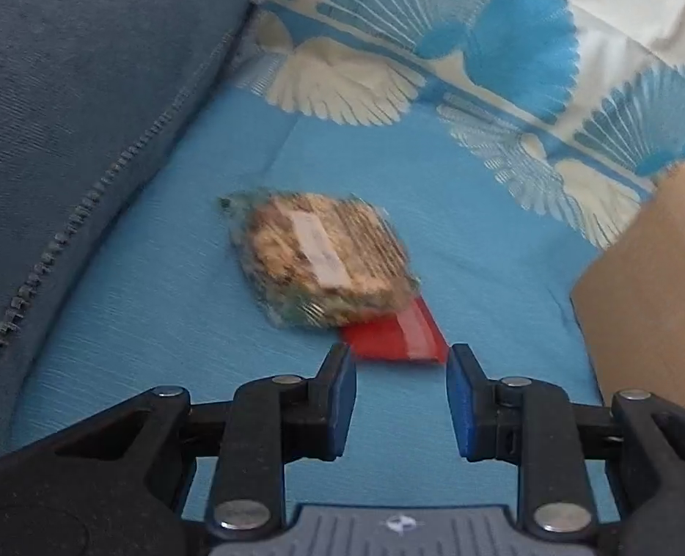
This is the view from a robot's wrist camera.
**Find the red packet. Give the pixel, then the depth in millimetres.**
(397, 337), 258 mm

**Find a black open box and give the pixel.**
There isn't a black open box in this view.

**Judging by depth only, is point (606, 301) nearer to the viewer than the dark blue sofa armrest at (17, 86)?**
No

